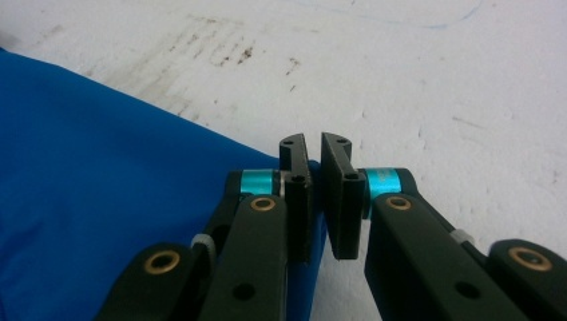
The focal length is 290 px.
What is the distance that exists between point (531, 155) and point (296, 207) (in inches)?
4.47

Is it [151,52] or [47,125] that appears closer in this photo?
[47,125]

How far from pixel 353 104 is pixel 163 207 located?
108 mm

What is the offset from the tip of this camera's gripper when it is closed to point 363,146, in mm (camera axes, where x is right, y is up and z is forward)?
(29, 13, 27)

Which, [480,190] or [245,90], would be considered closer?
[480,190]

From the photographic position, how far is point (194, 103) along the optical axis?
0.549 feet

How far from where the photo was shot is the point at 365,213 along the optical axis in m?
0.085

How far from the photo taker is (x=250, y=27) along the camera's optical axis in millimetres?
198

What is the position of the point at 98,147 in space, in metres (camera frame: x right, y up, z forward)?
(-0.108, 0.007, 0.168)

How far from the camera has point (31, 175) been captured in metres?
0.158

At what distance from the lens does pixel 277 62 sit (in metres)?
0.177

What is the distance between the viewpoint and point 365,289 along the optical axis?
0.108 m

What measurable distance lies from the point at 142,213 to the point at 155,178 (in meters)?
0.021

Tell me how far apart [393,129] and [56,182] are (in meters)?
0.178

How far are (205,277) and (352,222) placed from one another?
4.4 centimetres

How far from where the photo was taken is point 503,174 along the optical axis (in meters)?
0.123

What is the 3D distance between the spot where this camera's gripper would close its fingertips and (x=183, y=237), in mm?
58

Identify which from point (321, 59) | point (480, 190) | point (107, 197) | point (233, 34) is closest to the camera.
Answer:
point (480, 190)

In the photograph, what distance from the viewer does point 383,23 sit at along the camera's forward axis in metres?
0.184

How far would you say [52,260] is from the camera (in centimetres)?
12.2

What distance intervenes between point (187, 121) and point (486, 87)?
0.155 m

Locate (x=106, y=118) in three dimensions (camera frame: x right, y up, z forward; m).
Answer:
(-0.106, 0.025, 0.174)

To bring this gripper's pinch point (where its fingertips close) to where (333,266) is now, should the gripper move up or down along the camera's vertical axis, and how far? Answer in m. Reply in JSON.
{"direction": "down", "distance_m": 0.031}

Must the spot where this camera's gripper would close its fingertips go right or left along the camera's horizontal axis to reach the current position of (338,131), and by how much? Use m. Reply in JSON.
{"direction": "right", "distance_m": 0.019}

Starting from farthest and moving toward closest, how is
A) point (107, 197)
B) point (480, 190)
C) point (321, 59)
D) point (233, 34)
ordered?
point (233, 34), point (321, 59), point (107, 197), point (480, 190)

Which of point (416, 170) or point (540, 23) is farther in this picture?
point (540, 23)

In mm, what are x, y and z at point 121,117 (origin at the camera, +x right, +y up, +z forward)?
(-97, 26, 172)
